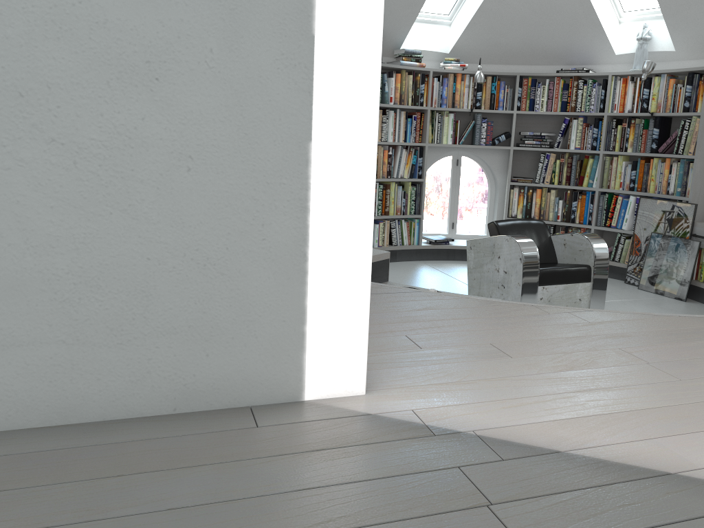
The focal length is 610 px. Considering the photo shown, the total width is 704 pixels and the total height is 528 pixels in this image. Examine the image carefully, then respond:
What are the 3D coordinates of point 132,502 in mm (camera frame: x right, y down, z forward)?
(-386, 452, 1072)

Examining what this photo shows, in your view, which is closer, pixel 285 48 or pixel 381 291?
pixel 285 48

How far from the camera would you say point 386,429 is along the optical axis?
1.38 metres

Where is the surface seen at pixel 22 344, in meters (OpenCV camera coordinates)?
(-0.69, 0.21, 1.28)

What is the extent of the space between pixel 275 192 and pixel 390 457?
0.63m

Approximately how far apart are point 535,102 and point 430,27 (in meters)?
1.36

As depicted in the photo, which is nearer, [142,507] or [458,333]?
[142,507]

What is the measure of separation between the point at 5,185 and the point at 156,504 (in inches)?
27.0

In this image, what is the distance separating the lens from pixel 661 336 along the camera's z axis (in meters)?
2.13

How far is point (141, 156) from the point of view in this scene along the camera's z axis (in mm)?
1286

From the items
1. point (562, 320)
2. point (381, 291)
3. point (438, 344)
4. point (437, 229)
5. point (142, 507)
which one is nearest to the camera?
point (142, 507)

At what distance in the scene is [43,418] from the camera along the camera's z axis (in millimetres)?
1322

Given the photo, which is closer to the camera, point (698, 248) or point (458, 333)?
point (458, 333)

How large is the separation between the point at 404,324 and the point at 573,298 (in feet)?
9.33

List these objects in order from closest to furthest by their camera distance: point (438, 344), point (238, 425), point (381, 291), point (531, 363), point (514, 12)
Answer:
point (238, 425) < point (531, 363) < point (438, 344) < point (381, 291) < point (514, 12)

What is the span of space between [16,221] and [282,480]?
29.2 inches

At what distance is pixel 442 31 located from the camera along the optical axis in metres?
6.54

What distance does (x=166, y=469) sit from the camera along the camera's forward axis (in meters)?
1.18

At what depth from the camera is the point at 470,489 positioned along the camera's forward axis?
115 centimetres

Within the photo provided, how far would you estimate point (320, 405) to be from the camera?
58.3 inches

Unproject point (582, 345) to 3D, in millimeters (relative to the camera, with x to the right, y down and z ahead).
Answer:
(759, 328, 2006)

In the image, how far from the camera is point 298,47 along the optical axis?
1346mm

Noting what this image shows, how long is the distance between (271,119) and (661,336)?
1.60 metres
